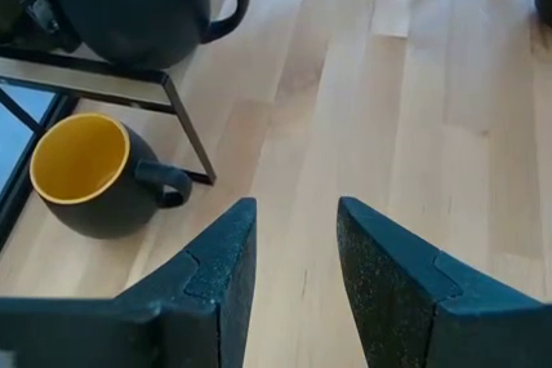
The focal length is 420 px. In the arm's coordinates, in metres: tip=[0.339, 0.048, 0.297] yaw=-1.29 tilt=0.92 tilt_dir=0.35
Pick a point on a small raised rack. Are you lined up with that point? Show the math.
Small raised rack: at (85, 88)
Where the gripper would land if it went straight down: (300, 347)
Gap right in the picture ≈ -0.158 m
Gap up in the picture ≈ 0.167 m
Picture right, in the arm's axes = (cos(yaw), sin(yaw)) = (cos(-1.29), sin(-1.29)) = (0.277, -0.961)
Picture up, in the arm's axes = (-sin(yaw), cos(yaw)) = (0.961, 0.277)
Move = gap right × picture right + gap up × picture up = -0.158 × (0.277, -0.961) + 0.167 × (0.961, 0.277) = (0.117, 0.198) m
Goal = tip + move = (0.339, 0.048) + (0.117, 0.198) = (0.456, 0.246) m
Distance to move = √(0.117² + 0.198²) = 0.230 m
Lined up (within 0.02 m)? 0.230 ≥ 0.02, so no
